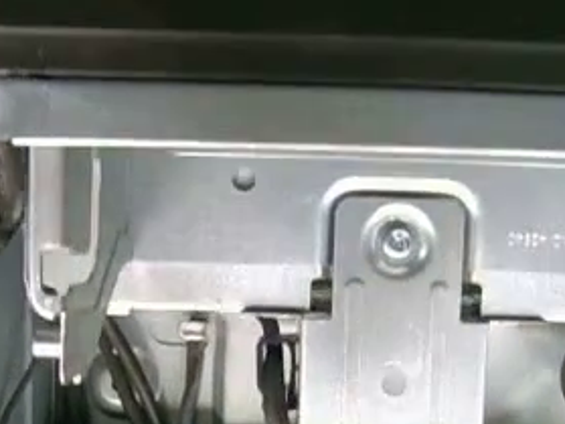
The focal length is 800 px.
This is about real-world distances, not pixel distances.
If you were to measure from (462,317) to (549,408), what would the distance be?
0.386 ft

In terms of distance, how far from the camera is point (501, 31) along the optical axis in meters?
0.143

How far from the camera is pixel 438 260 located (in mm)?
212

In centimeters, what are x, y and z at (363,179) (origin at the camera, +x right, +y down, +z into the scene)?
(2.1, -0.8, 21.4)

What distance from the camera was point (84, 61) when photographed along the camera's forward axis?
0.475 ft

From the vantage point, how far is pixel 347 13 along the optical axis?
0.144 meters

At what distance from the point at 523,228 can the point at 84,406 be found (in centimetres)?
18.9

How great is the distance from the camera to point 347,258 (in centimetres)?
21.2

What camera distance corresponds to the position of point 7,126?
0.480ft

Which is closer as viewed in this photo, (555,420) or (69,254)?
(69,254)

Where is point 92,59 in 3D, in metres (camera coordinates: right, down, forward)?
(-0.033, -0.026, 0.145)

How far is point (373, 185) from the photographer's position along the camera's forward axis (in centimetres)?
21.4

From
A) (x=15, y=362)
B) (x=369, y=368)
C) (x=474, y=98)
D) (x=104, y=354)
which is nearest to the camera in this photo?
(x=474, y=98)

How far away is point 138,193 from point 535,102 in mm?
108

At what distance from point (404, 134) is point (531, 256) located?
0.280ft

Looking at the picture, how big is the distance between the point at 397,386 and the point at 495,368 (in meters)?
0.110

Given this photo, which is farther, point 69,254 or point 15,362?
point 15,362

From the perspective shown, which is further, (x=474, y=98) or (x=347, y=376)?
(x=347, y=376)

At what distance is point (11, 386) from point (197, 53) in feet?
0.569

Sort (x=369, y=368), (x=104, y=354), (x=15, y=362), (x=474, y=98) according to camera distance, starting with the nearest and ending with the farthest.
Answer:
(x=474, y=98) → (x=369, y=368) → (x=15, y=362) → (x=104, y=354)

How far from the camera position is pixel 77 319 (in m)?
0.164

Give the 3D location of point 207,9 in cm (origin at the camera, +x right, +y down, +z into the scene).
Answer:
(-1.3, -3.5, 14.4)

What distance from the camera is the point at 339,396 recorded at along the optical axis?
211 mm
